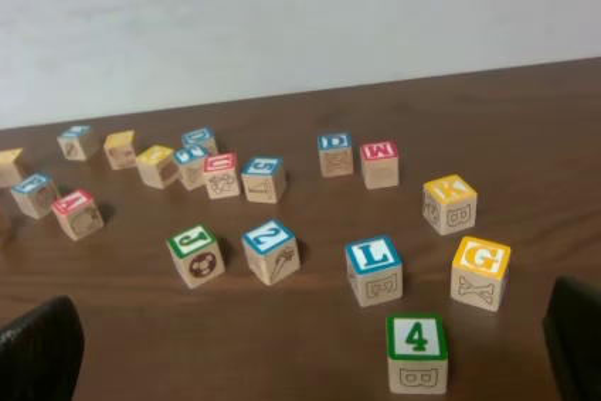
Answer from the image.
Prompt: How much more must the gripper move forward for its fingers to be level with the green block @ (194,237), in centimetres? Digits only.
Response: 21.6

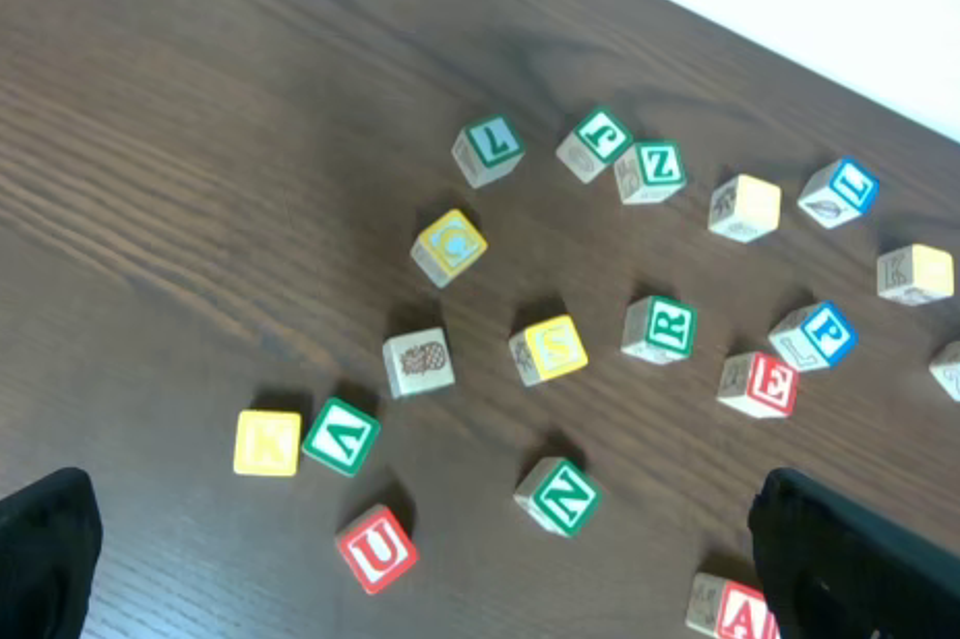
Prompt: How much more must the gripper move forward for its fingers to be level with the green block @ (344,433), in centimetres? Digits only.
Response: 19.9

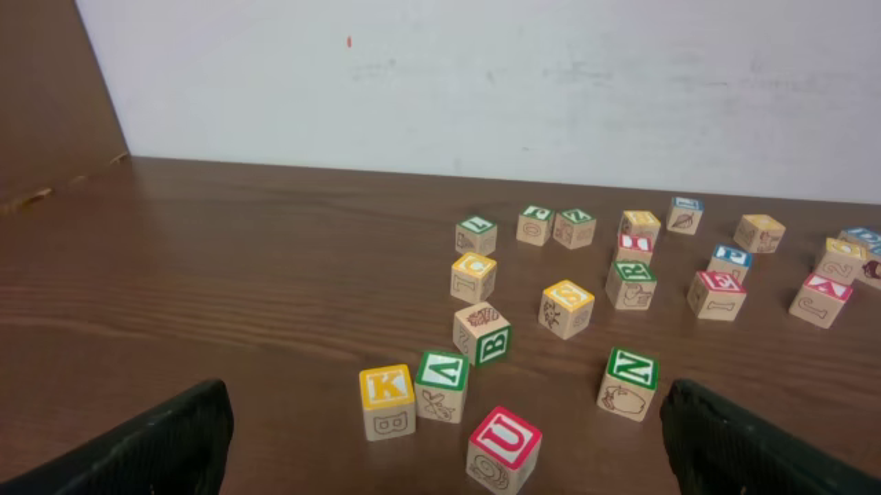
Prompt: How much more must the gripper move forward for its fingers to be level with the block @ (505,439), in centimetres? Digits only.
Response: 9.9

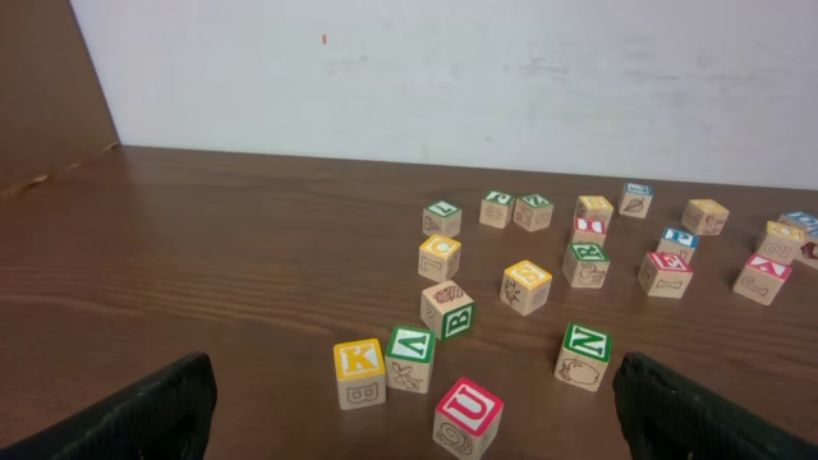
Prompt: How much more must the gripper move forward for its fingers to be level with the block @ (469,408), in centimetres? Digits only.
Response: 9.9

